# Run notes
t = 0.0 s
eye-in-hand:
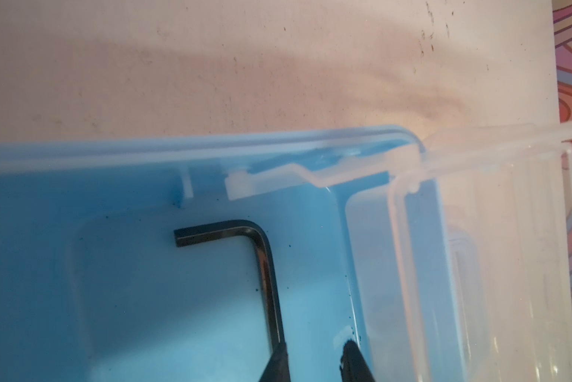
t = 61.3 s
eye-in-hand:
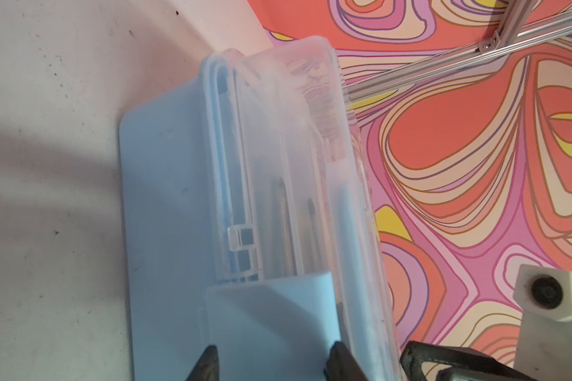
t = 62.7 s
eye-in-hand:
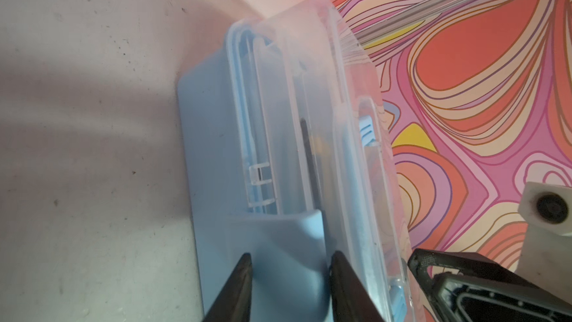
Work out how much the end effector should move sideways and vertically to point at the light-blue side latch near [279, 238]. 0.3 centimeters to the left; 1.7 centimeters up.
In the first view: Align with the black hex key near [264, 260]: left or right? Left.
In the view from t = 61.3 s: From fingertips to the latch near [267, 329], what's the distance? About 1.0 centimeters.
